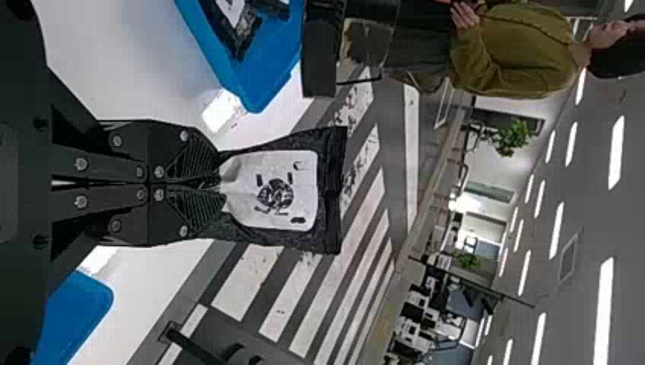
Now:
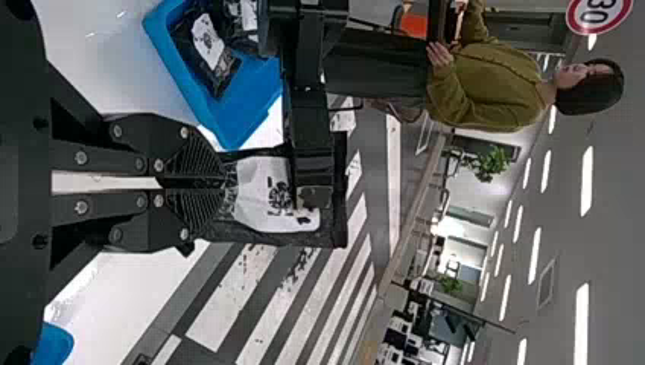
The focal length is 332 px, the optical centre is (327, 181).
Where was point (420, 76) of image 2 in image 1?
[444, 41]
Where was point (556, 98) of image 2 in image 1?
[590, 59]
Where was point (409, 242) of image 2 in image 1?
[427, 218]
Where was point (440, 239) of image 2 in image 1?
[458, 215]
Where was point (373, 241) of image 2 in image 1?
[391, 216]
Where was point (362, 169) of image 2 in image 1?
[380, 145]
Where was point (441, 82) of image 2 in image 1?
[466, 46]
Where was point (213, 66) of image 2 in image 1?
[235, 24]
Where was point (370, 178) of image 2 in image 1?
[387, 154]
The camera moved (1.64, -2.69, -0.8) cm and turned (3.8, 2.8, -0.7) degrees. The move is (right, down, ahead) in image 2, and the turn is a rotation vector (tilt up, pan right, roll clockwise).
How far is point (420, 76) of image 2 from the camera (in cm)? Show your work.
Same point in image 1: (444, 41)
Lens distortion: small
Without the rotation = (444, 41) rotated by (-3.8, -2.8, 0.7) degrees = (425, 69)
Shift in y = 69 - 76 = -7 px, too small to triangulate
Depth by eye: about 140.5 cm
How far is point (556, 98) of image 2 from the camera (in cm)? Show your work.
Same point in image 1: (590, 59)
Lens distortion: small
Without the rotation = (590, 59) rotated by (-3.8, -2.8, 0.7) degrees = (561, 90)
Shift in y = 90 - 98 = -8 px, too small to triangulate
Depth by eye: about 141.1 cm
